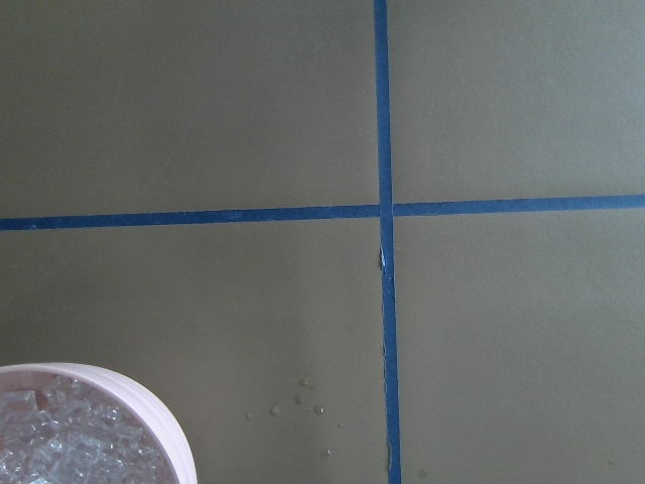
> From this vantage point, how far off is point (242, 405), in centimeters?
~37.5 cm.
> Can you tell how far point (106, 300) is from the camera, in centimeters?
~38.1 cm.
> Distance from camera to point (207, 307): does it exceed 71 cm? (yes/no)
No.
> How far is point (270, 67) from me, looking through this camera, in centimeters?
~37.6 cm.
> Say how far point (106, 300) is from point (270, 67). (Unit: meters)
~0.233 m.
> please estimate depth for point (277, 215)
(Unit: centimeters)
~37.5 cm.
